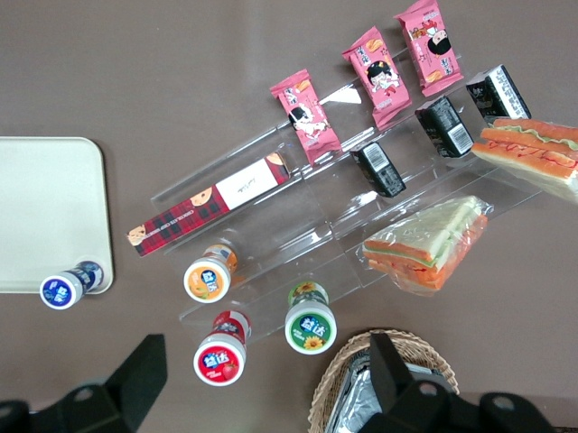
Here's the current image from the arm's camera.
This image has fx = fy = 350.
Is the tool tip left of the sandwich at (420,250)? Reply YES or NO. YES
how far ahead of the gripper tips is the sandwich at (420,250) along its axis ~17.7 cm
